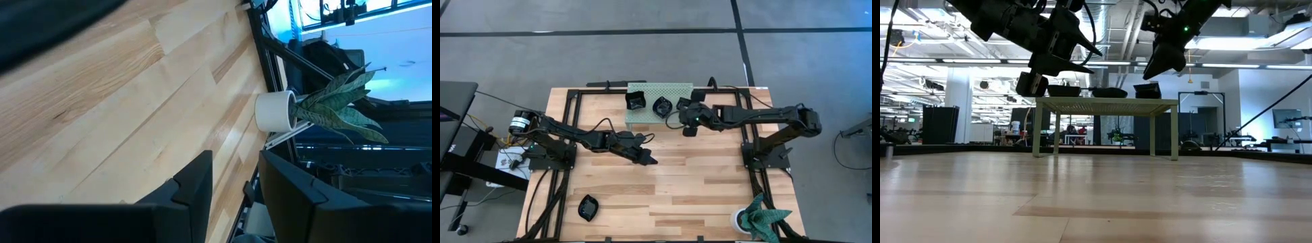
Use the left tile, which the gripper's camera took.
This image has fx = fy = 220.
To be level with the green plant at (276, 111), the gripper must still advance 36.6 cm.
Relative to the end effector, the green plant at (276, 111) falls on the right.
